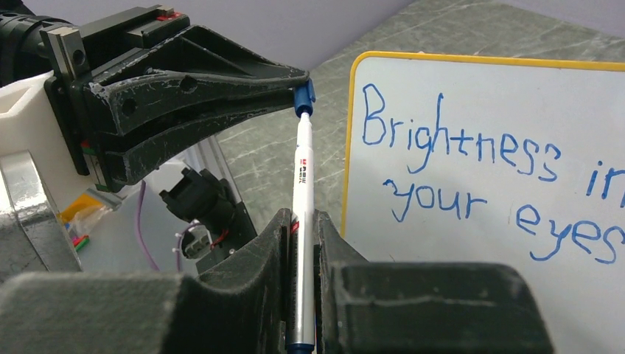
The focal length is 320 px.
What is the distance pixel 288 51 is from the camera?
78.5 centimetres

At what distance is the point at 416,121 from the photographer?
1.118 feet

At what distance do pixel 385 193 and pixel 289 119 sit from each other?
411 millimetres

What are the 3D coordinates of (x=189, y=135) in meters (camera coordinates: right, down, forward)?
(-0.073, -0.023, 0.179)

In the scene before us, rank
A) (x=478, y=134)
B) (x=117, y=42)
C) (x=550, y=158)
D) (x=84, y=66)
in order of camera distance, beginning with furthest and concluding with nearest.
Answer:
(x=478, y=134), (x=550, y=158), (x=117, y=42), (x=84, y=66)

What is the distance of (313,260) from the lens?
5.01 inches

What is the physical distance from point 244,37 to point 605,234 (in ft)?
2.316

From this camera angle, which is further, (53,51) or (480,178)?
(480,178)

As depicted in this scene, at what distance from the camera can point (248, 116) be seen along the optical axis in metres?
0.197

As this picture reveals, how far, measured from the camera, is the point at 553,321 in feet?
1.005

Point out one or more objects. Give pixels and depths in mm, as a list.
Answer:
- white marker (301,177): 156 mm

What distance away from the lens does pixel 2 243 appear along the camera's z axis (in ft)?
0.332

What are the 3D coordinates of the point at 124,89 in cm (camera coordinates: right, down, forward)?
(-8.3, -3.7, 13.6)

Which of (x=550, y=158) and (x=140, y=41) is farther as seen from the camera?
(x=550, y=158)

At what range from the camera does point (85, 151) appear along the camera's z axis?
0.493 ft

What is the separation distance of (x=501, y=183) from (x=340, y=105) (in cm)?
44.3

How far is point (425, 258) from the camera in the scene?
0.378 meters

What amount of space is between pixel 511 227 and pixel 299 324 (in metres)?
0.280
